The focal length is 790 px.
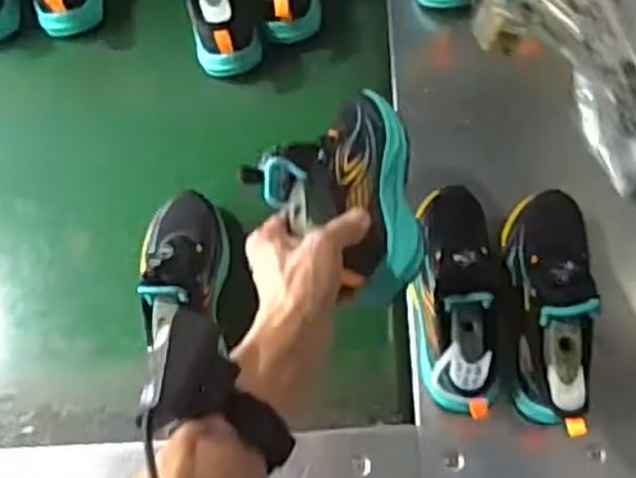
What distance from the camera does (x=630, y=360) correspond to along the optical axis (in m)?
0.721

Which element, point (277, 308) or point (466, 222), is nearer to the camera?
point (277, 308)

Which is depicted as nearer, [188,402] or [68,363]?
[188,402]

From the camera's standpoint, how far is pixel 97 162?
2.884 feet

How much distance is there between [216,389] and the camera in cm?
44.1

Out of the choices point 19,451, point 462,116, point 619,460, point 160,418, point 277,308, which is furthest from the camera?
point 462,116

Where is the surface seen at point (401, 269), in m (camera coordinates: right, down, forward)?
(0.064, 0.024, 0.600)

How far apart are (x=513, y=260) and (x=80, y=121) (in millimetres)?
499

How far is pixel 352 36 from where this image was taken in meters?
0.888

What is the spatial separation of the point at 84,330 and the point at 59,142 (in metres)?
0.214

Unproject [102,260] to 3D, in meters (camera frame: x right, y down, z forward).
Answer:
(-0.226, 0.023, 0.846)

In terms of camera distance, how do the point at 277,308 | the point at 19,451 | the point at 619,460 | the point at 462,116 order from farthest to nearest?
the point at 462,116, the point at 19,451, the point at 619,460, the point at 277,308

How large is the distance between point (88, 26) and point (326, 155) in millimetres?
445

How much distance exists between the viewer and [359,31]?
2.918ft

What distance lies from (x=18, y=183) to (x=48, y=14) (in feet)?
0.623

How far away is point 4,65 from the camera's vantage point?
0.924 m

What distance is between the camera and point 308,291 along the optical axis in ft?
1.674

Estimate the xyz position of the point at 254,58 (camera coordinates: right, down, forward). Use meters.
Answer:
(-0.068, -0.196, 0.870)

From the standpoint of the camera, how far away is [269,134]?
2.847 ft

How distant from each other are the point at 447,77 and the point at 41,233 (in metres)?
0.468

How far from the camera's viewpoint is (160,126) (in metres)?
0.890

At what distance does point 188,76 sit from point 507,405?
1.645 ft

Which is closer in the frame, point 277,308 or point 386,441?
point 277,308
